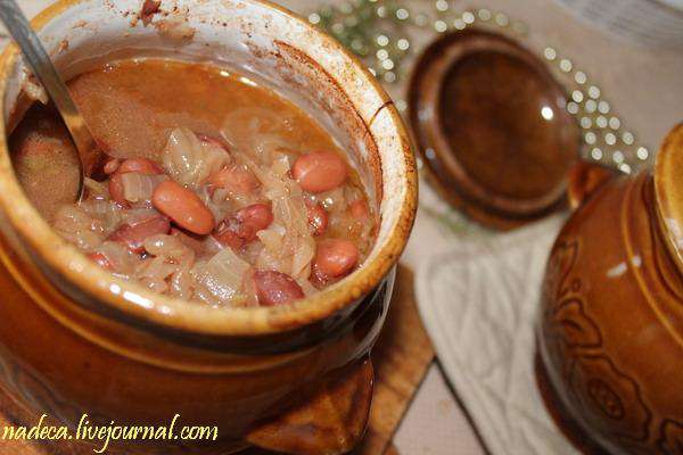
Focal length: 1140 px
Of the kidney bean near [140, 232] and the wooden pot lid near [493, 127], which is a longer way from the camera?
wooden pot lid
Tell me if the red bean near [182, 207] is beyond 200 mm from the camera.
yes
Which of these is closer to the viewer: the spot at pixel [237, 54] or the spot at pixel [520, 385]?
spot at pixel [237, 54]
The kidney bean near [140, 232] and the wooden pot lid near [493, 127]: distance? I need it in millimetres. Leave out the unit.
260
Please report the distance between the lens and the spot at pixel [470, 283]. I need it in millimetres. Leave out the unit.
479
